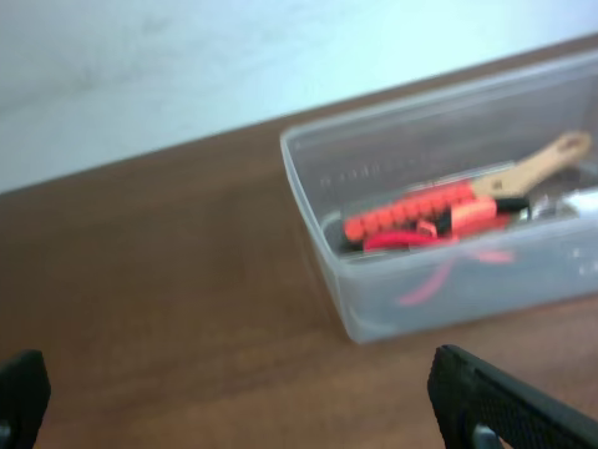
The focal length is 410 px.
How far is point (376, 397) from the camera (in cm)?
27.7
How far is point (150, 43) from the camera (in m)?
0.538
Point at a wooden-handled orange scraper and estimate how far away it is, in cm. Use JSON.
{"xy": [510, 182], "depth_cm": 37.6}
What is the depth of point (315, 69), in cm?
58.7
